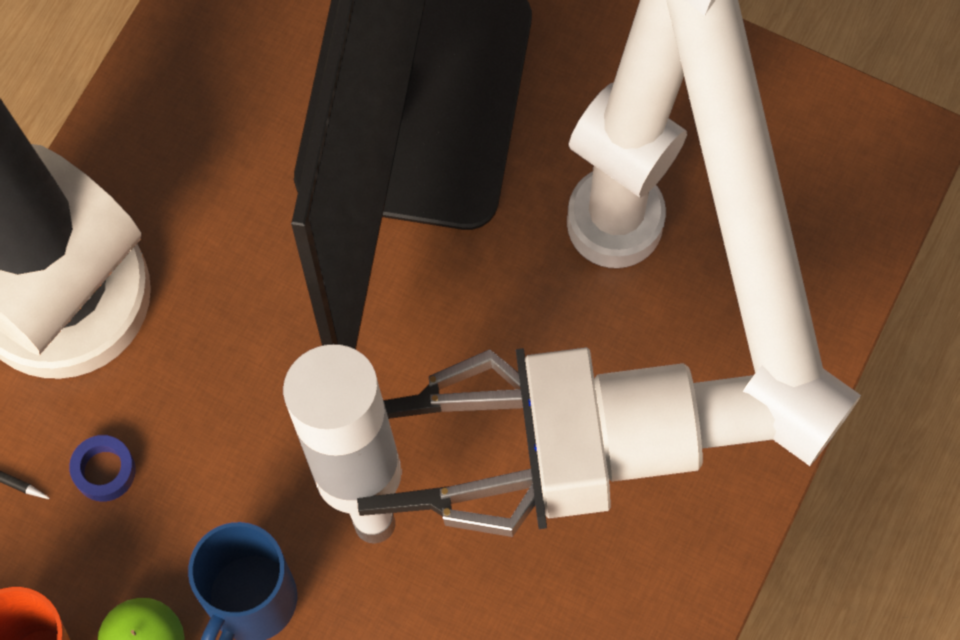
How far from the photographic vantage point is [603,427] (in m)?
1.39

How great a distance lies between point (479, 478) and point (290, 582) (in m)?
0.18

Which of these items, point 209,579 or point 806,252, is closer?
point 209,579

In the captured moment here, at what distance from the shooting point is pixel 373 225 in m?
1.55

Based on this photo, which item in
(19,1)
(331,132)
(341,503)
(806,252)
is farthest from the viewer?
(19,1)

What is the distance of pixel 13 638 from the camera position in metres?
1.57

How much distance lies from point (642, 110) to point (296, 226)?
1.122ft

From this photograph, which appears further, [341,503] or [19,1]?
[19,1]

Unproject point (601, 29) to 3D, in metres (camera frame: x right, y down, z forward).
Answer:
(0.102, -0.245, 1.754)

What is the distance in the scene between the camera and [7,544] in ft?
5.30

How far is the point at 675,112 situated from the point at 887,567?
86.3cm

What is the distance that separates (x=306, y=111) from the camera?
1.73m

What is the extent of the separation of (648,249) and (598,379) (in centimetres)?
28.1

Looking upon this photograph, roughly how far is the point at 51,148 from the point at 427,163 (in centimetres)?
31.3

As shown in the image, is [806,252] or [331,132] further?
[806,252]

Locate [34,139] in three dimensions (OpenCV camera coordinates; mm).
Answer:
(-551, -223, 2571)

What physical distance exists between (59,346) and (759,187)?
1.932 feet

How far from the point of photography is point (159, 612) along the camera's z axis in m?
1.55

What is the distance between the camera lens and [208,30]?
175.6 centimetres

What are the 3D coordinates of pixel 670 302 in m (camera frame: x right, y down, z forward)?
(0.154, -0.014, 1.676)

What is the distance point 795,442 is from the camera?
1399 millimetres

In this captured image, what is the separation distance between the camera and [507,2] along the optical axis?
175.1cm

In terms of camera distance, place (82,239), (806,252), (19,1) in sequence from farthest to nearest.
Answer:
1. (19,1)
2. (806,252)
3. (82,239)
